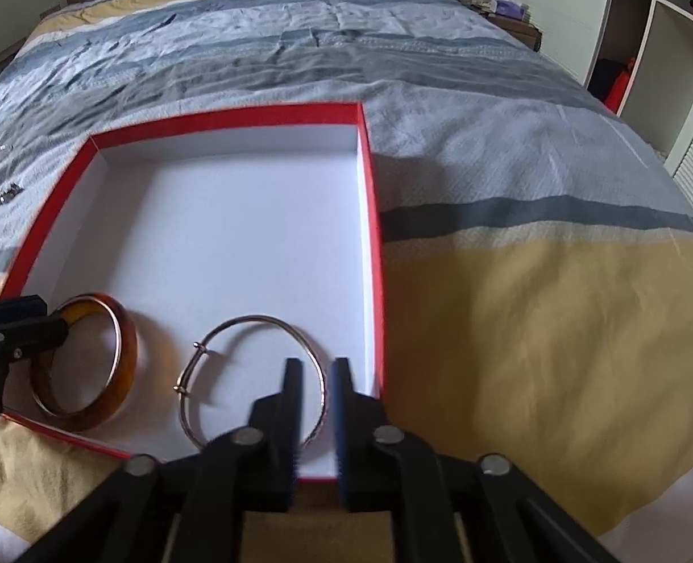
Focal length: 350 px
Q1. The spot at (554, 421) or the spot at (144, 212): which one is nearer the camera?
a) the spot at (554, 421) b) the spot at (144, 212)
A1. a)

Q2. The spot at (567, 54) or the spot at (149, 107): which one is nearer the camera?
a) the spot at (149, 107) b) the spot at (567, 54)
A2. a)

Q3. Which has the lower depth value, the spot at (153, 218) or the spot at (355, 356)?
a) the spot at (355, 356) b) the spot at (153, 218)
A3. a)

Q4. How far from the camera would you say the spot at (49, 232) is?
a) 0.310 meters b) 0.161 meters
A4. b)

